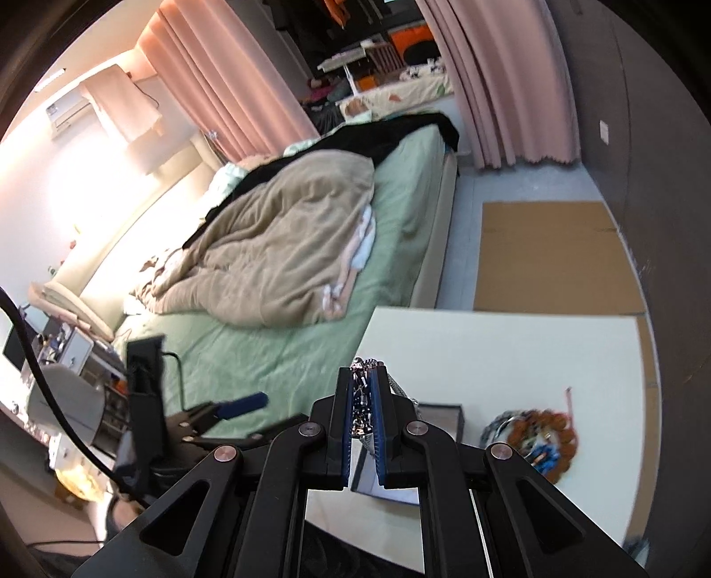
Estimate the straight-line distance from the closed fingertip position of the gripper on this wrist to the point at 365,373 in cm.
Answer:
1.5

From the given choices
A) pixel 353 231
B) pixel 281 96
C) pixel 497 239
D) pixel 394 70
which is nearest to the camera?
pixel 353 231

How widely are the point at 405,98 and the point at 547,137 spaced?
2.834 ft

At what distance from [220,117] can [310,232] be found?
192.9 centimetres

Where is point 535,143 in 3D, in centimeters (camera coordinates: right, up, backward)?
(100.2, 92.3, -111.4)

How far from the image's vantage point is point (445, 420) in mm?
280

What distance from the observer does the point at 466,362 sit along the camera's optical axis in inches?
13.72

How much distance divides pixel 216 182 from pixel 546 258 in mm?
1613

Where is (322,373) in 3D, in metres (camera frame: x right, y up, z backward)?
(-0.062, -0.114, -0.448)

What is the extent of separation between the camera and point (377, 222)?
2.217ft

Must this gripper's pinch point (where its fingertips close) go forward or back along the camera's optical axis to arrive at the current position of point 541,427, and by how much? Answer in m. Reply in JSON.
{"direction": "forward", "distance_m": 0.106}

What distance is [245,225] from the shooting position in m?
0.82

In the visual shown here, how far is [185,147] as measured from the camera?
1.75 m

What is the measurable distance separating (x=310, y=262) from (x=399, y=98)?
1.40 m

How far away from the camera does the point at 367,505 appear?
0.902 feet

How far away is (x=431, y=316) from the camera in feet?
1.38

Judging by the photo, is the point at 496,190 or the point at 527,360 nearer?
the point at 527,360

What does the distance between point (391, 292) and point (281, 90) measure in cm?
174.0

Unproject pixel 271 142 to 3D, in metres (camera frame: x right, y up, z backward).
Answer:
(-0.678, 1.252, -1.758)

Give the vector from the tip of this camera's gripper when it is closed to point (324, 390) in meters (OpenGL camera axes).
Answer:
(-0.058, -0.100, -0.297)

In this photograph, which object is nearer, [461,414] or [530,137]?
[461,414]

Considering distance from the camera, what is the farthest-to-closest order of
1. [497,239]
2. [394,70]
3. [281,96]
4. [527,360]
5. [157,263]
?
[394,70] > [281,96] > [157,263] > [497,239] > [527,360]

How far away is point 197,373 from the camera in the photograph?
0.60m

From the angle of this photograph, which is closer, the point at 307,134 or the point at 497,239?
the point at 497,239

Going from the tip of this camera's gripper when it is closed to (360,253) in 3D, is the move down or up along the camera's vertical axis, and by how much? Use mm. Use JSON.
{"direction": "up", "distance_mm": 151}

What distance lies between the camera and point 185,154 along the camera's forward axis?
176.5 centimetres

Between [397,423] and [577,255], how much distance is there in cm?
113.9
